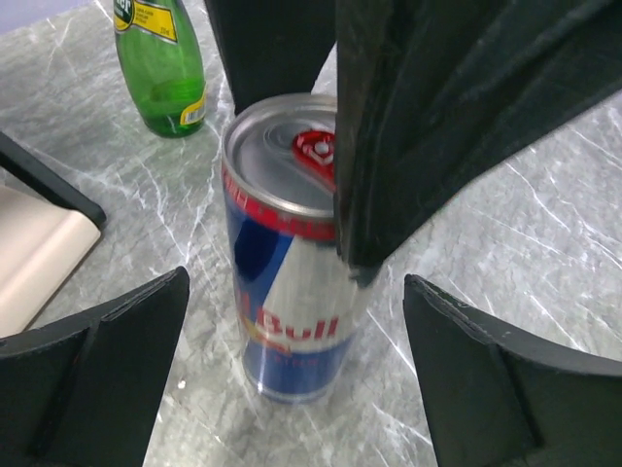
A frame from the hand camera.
- If a detector's box for the bottle located at [158, 53] landed squarely on the slim can located at [301, 301], is the box displaced to the left or right of where it belongs?
= right
- If the robot exchanged the positions of the slim can located at [301, 301] and the bottle located at [158, 53], would the bottle located at [158, 53] appear on the right or left of the slim can located at [301, 301]?
= right
- Would a depth camera at this viewpoint give the slim can located at [301, 301] a lesser depth reading than the bottle located at [158, 53]?
= yes
